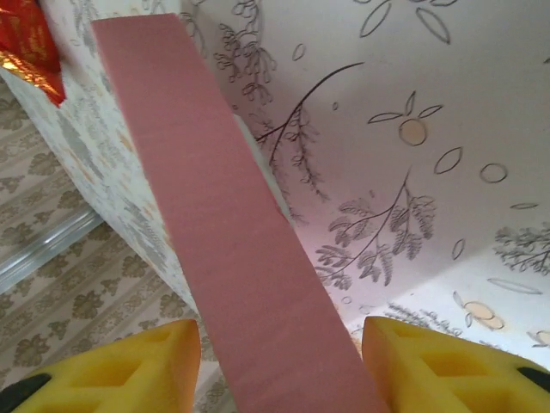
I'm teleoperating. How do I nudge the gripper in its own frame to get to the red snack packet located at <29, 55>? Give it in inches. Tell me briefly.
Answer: You'd move 6.5 inches to the left, 2.7 inches up and 6.9 inches forward.
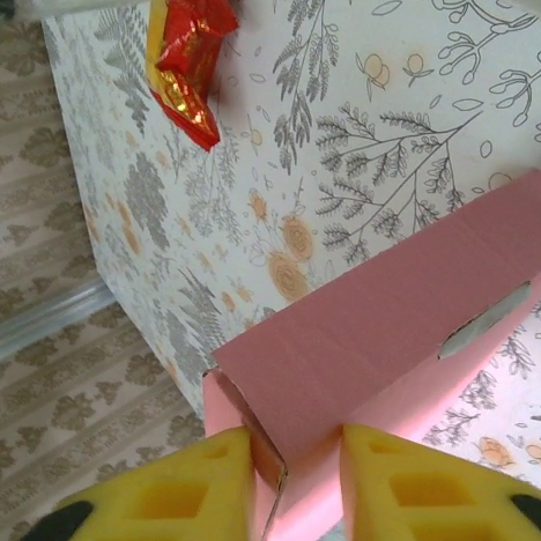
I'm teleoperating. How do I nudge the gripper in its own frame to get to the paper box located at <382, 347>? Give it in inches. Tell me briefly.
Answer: You'd move 0.7 inches to the right, 0.6 inches up and 0.6 inches forward.
